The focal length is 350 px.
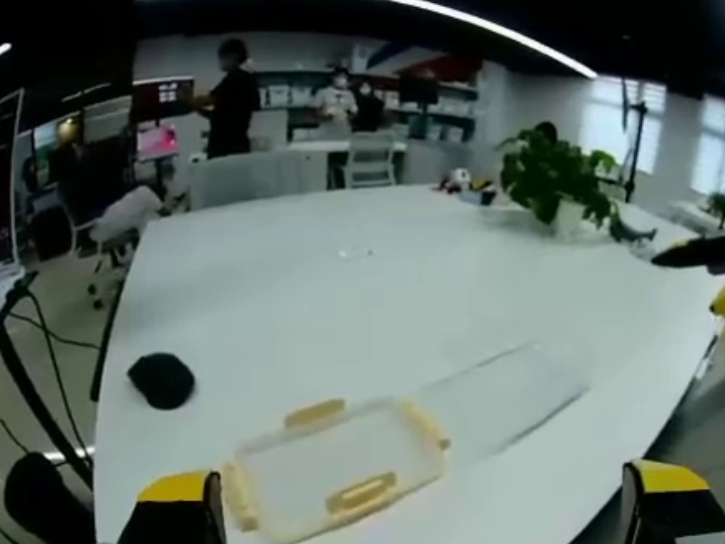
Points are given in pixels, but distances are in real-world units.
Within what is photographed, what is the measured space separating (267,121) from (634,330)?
3.081 m

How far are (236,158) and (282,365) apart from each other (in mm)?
981

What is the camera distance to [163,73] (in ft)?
11.087

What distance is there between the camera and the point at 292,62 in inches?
171.04

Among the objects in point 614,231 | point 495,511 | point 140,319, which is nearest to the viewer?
point 495,511

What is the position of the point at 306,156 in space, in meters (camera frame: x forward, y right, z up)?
(1.241, -0.216, 0.423)

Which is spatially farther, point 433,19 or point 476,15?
point 433,19

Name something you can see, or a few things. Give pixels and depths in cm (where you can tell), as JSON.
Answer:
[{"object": "potted plant", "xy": [559, 176], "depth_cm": 80.5}, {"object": "lid", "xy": [334, 468], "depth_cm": 27.7}, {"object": "black mouse", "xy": [161, 380], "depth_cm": 33.3}, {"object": "clear container", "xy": [505, 393]}, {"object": "white table", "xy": [380, 284], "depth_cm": 60.3}]

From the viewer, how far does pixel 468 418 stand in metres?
0.326

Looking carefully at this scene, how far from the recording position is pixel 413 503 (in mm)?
242

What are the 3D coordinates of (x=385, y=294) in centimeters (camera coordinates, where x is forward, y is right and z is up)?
(56.9, 3.7, -3.6)

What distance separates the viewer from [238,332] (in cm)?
47.2

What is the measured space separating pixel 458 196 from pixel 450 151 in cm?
158.0

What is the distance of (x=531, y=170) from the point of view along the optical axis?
2.778 feet

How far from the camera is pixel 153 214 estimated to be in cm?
232.5

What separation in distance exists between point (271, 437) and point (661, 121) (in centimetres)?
582.3

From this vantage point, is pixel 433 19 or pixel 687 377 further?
pixel 433 19

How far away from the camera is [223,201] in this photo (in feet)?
3.823
